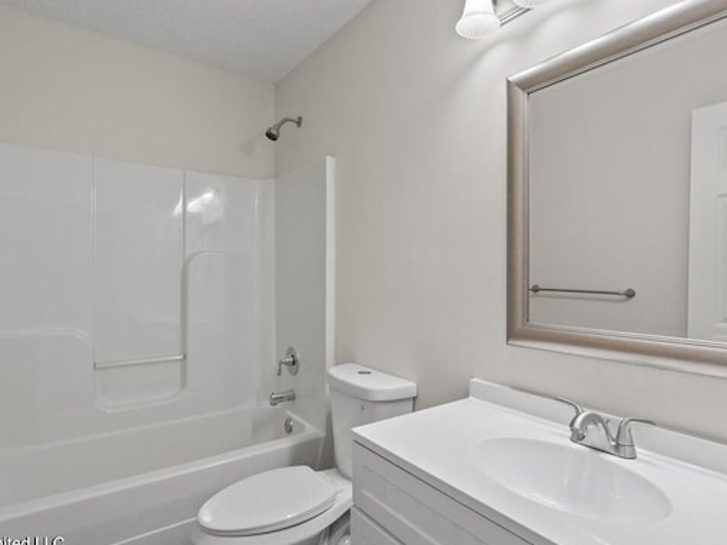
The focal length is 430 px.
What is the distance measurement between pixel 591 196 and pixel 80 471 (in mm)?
2447

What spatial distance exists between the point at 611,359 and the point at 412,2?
1460 millimetres

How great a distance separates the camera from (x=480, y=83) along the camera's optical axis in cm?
136

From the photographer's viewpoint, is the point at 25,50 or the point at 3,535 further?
the point at 25,50

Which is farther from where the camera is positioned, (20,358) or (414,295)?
(20,358)

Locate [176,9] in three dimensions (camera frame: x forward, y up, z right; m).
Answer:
(2.00, 1.18, -0.83)

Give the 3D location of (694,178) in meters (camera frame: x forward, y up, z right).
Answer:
(0.90, 0.21, 0.74)

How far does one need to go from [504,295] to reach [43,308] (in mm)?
2071

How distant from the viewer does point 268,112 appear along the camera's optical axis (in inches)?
109

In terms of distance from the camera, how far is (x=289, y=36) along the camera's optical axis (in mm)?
2186

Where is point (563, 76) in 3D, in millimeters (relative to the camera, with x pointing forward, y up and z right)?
(1127, 532, 544)

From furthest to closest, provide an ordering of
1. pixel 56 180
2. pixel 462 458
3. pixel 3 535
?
1. pixel 56 180
2. pixel 3 535
3. pixel 462 458

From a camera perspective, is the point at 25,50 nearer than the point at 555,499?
No

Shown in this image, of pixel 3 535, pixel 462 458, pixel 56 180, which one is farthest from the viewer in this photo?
pixel 56 180

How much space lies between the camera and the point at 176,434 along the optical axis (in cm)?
236

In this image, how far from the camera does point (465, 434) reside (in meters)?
1.09

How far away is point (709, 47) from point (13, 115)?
8.57 ft

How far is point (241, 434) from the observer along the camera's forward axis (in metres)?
2.52

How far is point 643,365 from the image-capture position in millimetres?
955

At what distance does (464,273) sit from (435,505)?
74cm

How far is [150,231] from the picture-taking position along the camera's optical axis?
2.38m

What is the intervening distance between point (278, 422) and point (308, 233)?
111 centimetres

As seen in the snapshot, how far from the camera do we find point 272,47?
7.57 ft
